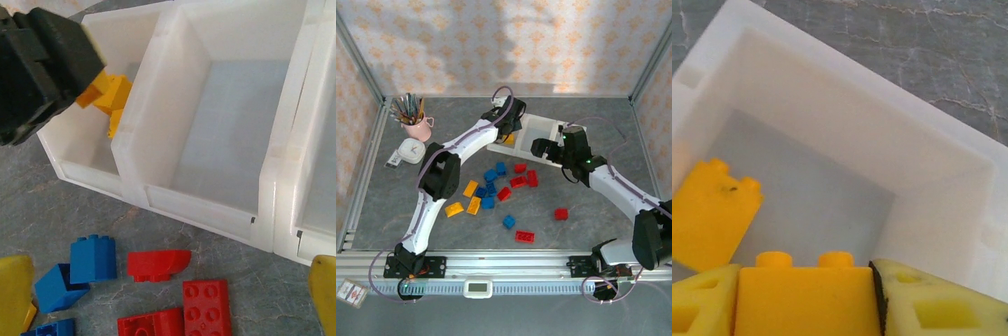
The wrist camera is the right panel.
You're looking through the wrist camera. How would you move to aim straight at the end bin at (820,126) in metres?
right 0.004 metres, then up 0.011 metres
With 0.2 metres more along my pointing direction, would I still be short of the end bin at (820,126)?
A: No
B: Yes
A
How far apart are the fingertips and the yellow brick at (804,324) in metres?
0.018 metres
